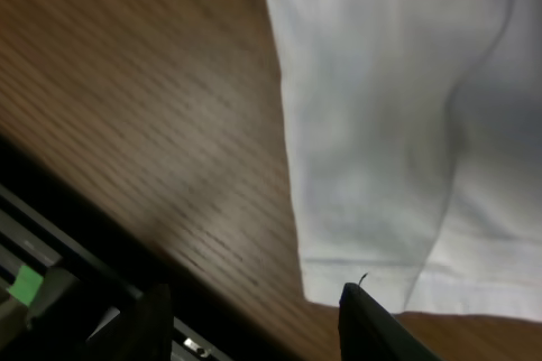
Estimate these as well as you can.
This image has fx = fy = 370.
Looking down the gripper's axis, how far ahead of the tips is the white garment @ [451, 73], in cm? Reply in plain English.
The along-axis distance from the fingertips to the white garment @ [451, 73] works out to 6.4 cm.
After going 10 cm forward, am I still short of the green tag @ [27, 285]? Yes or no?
no
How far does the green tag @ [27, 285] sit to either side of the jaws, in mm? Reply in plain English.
The lateral move that lines the hand up with the green tag @ [27, 285] is 120 mm to the left.
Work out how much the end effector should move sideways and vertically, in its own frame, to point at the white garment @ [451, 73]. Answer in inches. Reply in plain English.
The in-plane displacement from the gripper axis to the white garment @ [451, 73] amounts to 2.8 in to the right and 2.0 in up.
